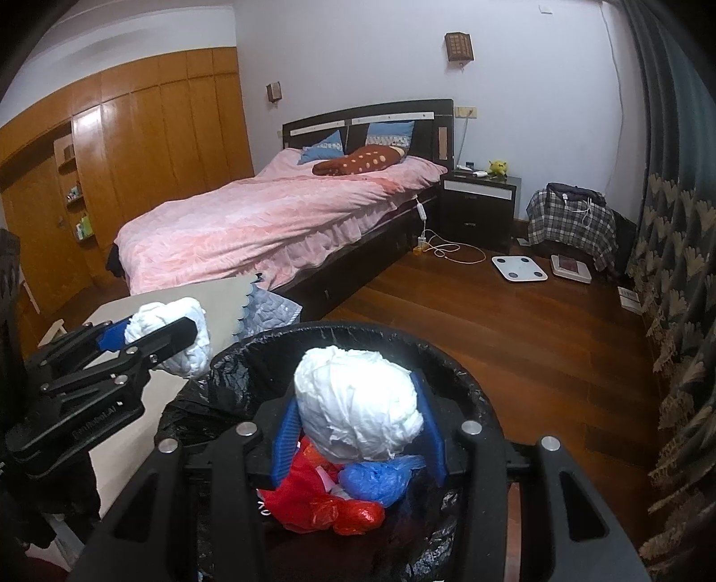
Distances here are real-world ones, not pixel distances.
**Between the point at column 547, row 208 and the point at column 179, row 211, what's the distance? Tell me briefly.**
They're about 229 cm apart.

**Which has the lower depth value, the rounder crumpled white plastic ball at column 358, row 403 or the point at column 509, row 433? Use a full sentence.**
The rounder crumpled white plastic ball at column 358, row 403 is closer to the camera.

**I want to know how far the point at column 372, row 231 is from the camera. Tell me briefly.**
The depth is 137 cm.

